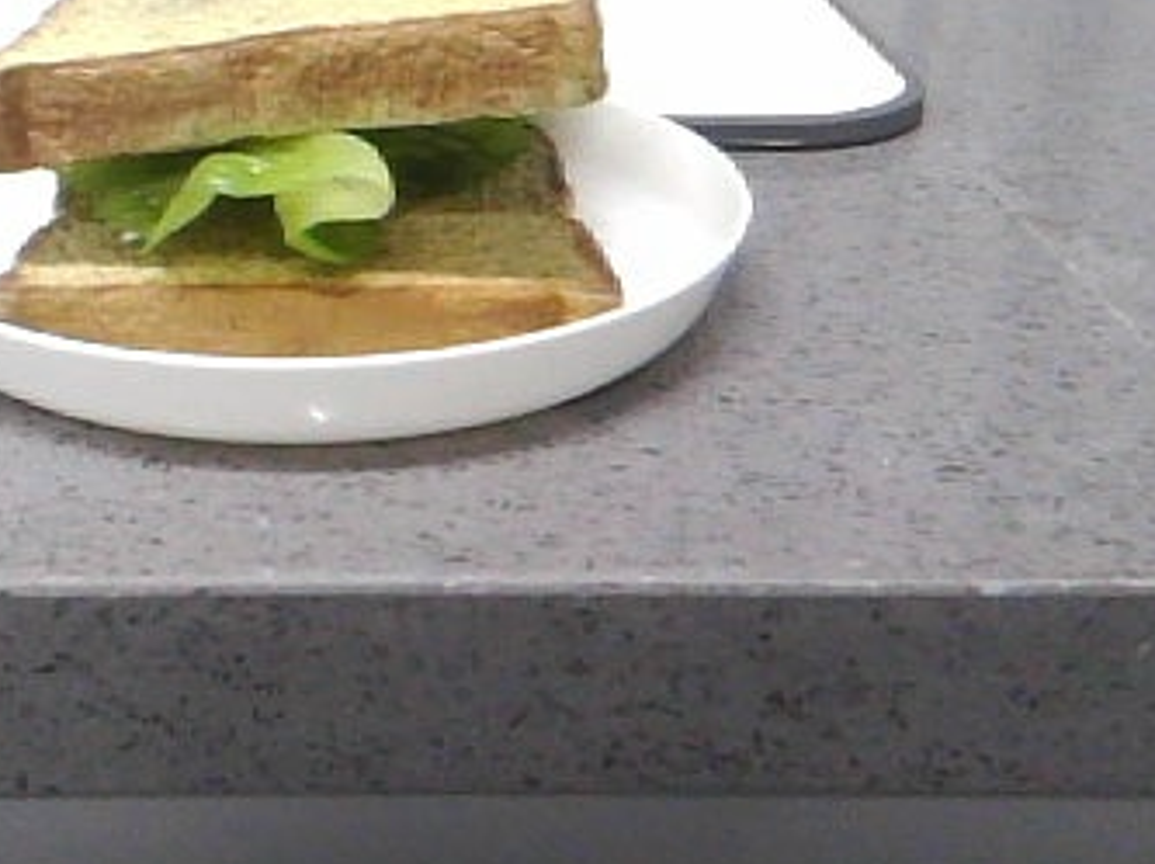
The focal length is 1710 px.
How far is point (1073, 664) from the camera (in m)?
0.26
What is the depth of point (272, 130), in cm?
29.9
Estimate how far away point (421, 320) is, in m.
0.31
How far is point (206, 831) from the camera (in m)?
0.30
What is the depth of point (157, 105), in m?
0.30
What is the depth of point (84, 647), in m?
0.26
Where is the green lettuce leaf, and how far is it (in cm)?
(154, 196), 31.6 cm
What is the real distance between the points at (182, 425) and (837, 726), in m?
0.12
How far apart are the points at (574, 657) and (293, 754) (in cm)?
4.7
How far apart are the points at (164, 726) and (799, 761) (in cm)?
10.1
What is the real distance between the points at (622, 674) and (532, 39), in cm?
10.5
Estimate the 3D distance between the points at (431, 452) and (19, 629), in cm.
7.6
